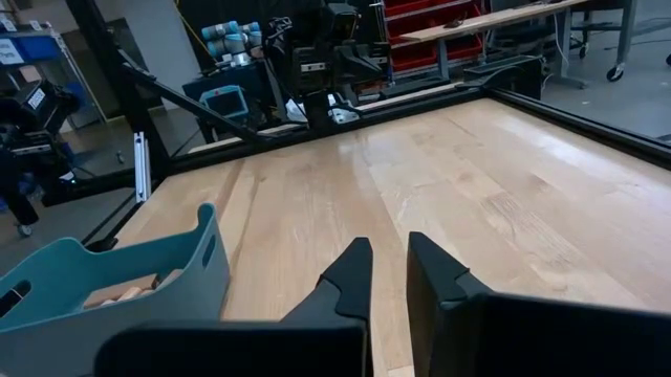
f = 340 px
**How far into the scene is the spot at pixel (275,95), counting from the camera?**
around 277.7cm

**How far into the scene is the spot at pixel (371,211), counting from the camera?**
around 42.8cm

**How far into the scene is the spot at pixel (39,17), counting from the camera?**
around 350.0cm

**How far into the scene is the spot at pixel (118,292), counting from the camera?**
around 36.1cm

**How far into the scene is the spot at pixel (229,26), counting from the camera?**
around 249.0cm

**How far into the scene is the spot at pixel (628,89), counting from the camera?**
around 273.7cm

